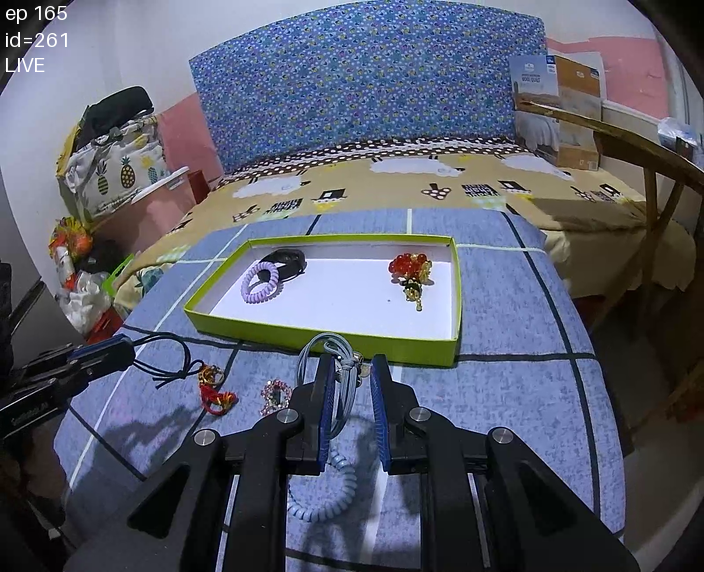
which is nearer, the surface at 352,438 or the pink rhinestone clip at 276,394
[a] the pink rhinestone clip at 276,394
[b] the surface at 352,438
b
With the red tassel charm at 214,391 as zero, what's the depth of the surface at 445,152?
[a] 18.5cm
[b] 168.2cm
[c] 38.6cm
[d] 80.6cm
d
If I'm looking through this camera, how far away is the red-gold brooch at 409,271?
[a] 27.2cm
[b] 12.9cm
a
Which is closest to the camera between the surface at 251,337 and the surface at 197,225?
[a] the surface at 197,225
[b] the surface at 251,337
b
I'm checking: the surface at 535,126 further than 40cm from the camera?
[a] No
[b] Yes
b
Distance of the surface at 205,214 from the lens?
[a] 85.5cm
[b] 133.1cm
a
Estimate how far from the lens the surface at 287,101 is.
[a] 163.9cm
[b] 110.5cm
b
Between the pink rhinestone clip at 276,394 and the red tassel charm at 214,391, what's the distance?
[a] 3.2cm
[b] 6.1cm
b
